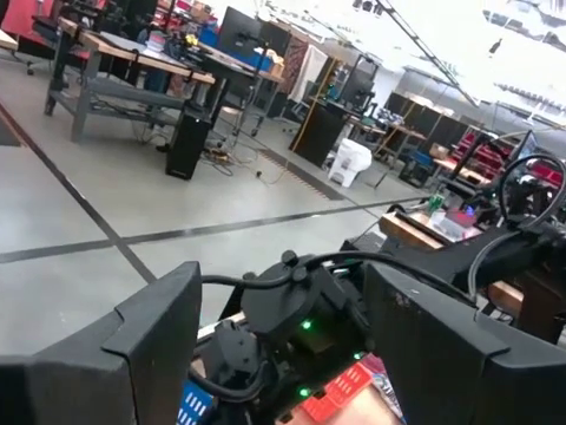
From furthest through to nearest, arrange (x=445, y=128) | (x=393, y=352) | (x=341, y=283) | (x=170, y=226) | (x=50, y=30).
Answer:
(x=445, y=128) > (x=50, y=30) > (x=170, y=226) > (x=341, y=283) > (x=393, y=352)

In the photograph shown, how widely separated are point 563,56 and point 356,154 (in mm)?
2726

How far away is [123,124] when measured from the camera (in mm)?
4082

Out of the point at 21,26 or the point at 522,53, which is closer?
the point at 21,26

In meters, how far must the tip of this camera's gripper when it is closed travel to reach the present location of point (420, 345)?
0.041

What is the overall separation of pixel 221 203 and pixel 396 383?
334.9 cm

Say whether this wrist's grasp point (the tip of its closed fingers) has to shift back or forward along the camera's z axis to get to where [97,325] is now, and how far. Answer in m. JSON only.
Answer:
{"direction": "back", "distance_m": 0.043}

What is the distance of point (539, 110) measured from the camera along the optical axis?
206.65 inches

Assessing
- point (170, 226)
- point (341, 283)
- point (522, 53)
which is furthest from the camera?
point (522, 53)

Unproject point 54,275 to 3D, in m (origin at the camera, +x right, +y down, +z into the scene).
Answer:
(-1.094, 0.303, 1.737)

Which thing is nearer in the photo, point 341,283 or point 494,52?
point 341,283

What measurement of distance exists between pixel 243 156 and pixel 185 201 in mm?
2032

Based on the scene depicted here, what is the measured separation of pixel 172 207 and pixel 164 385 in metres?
2.985

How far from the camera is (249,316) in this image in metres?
0.313

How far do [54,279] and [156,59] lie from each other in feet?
7.807

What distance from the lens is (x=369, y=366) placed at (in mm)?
699

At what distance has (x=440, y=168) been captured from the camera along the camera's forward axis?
19.239ft

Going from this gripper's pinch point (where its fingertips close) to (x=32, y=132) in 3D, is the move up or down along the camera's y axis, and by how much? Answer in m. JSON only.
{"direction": "up", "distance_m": 0.674}

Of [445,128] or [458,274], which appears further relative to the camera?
[445,128]

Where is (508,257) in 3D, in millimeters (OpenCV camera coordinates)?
(222, 45, 394)

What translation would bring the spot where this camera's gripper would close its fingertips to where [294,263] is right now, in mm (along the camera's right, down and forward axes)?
(8, 23, 213)

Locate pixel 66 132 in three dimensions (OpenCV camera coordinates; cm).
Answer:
(-193.3, -71.1, 325.6)

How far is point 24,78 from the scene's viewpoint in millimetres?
4007

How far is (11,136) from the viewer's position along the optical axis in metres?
2.758

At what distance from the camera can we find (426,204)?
2.212m

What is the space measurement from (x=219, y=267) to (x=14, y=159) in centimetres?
160.7

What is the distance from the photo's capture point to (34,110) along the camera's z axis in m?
3.398
